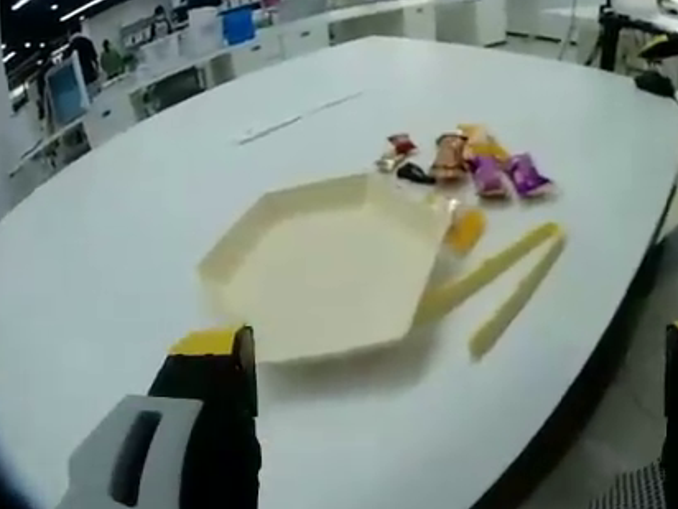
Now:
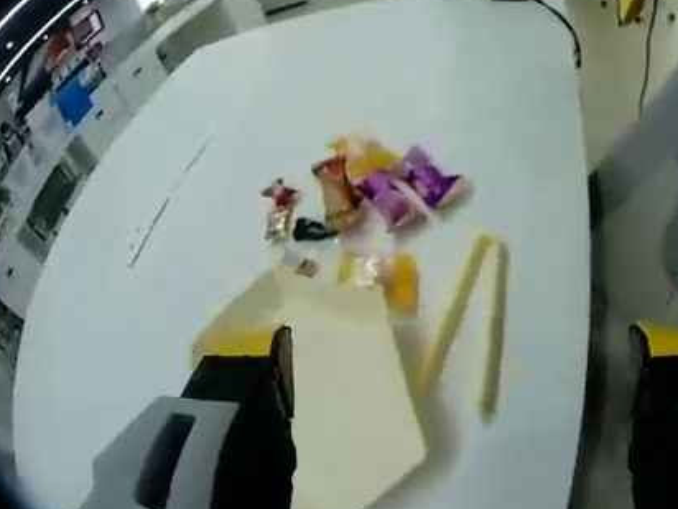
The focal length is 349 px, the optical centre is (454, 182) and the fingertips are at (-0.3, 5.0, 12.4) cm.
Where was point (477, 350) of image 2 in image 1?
[497, 300]
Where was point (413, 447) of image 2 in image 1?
[400, 328]
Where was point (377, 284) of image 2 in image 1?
[448, 215]
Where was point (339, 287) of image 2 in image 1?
[417, 205]
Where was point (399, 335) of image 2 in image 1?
[438, 260]
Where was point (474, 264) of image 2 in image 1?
[533, 240]
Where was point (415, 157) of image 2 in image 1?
[523, 157]
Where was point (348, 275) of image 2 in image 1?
[428, 201]
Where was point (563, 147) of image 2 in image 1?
[647, 196]
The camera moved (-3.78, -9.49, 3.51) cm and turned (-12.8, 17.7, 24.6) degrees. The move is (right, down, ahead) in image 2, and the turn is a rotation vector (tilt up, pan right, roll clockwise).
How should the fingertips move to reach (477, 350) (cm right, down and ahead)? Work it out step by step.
Same point in image 1: (497, 300)
Lens distortion: too large to triangulate
Estimated depth ≈ 22.9 cm
Right of the camera ≈ 1.6 cm
Down from the camera ≈ 12.0 cm
From the fingertips = (right, down, depth) - fingertips = (1.6, 12.0, 22.9) - (-0.3, 5.0, 12.4) = (1.9, 7.0, 10.5) cm
Would the fingertips close on that exact spot? no
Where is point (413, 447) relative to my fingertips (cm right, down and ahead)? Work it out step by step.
Same point in image 1: (400, 328)
Lens distortion: too large to triangulate
Estimated depth ≈ 16.5 cm
Right of the camera ≈ -2.5 cm
Down from the camera ≈ 16.0 cm
From the fingertips = (right, down, depth) - fingertips = (-2.5, 16.0, 16.5) - (-0.3, 5.0, 12.4) = (-2.2, 11.0, 4.1) cm
Would the fingertips close on that exact spot? no
